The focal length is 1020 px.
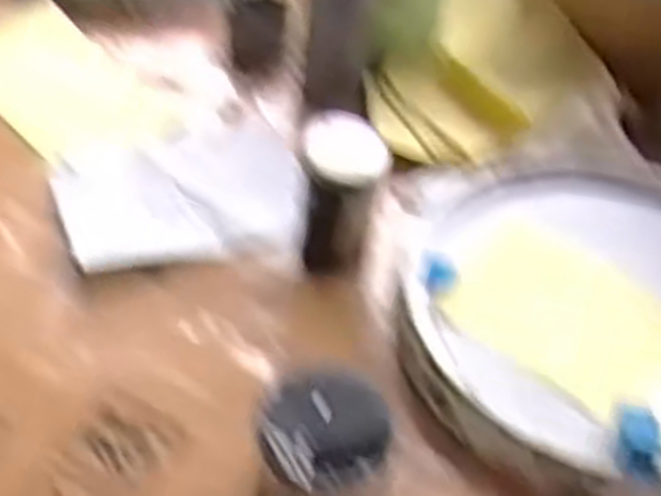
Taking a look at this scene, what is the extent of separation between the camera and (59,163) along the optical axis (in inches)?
33.37

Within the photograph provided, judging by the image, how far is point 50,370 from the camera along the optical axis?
0.71 metres

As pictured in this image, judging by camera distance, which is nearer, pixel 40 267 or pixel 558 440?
pixel 558 440

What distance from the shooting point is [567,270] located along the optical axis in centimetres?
78.9

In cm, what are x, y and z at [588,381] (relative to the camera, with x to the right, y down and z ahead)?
(17.4, 9.0, 71.5)

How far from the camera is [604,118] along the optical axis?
91.4 centimetres

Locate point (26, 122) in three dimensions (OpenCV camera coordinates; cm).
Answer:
(-26.8, -11.1, 88.2)

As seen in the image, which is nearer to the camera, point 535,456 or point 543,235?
point 535,456

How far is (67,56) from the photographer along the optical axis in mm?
965

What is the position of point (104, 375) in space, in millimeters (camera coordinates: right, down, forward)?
(-158, 90, 713)

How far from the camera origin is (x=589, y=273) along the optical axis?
2.575 feet

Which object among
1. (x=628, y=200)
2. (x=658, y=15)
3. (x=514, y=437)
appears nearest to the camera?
(x=514, y=437)

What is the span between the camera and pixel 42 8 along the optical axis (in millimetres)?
1022

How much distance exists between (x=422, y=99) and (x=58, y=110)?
0.33m

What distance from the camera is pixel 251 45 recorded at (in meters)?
1.00

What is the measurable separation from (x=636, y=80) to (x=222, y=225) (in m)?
0.42

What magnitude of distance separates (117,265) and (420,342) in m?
0.24

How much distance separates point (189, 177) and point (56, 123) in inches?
5.24

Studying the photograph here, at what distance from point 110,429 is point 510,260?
325 mm

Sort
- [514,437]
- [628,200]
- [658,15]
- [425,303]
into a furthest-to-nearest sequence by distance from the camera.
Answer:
1. [658,15]
2. [628,200]
3. [425,303]
4. [514,437]

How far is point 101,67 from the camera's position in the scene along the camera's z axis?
3.144ft

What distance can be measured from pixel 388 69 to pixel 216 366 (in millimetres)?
369
